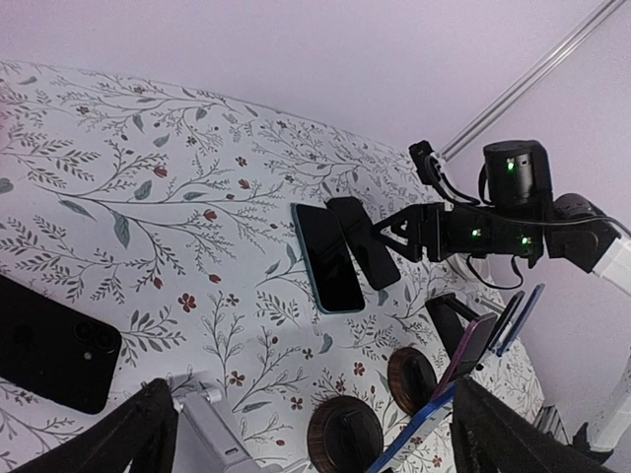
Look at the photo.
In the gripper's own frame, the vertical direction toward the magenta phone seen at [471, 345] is down.
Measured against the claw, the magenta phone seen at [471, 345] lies right.
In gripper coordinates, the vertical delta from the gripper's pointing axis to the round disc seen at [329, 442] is 200 mm down.
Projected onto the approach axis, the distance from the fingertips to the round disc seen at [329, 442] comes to 94 mm.
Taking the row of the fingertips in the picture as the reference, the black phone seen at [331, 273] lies above it.
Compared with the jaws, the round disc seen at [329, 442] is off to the right.
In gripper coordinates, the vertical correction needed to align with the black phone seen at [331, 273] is 129 mm down.
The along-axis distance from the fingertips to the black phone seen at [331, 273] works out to 276 mm.
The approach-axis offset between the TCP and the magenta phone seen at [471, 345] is 170 mm.
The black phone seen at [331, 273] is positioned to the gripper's right.
